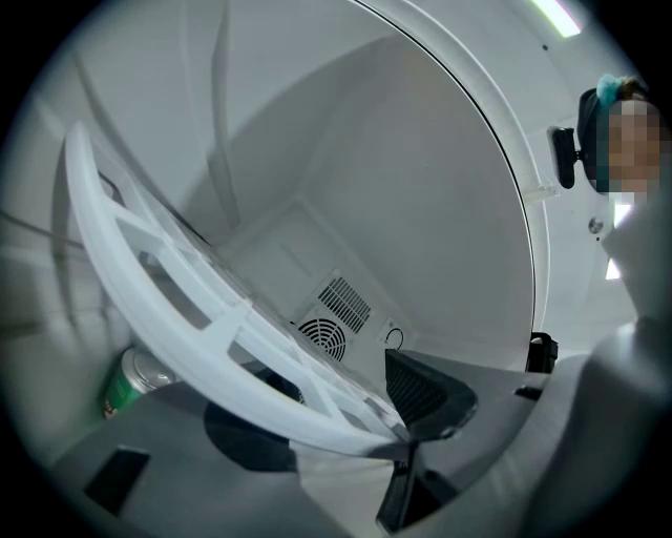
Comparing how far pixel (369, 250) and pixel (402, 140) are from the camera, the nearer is pixel (402, 140).
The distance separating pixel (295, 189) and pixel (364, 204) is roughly 3.6 inches.
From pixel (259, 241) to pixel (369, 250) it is 5.6 inches.
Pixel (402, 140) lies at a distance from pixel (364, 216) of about 3.5 inches.
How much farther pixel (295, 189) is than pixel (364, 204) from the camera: 1.0 inches.
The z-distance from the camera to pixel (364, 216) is 6.6 inches.
